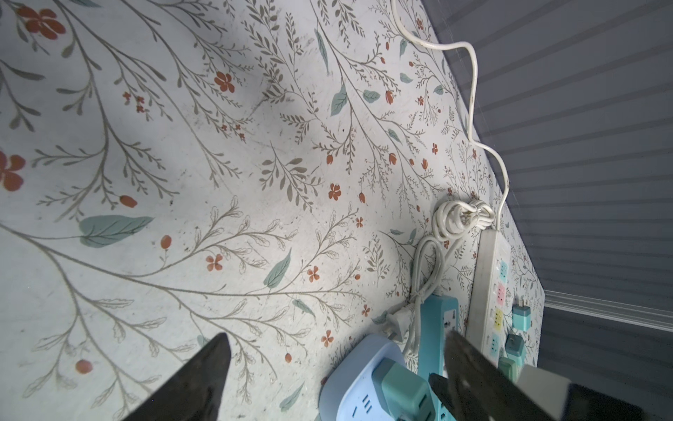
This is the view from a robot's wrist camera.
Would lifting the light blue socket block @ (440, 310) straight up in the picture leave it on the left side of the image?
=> no
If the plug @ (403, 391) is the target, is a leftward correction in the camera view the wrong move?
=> yes
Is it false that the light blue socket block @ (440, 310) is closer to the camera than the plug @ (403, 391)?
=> yes
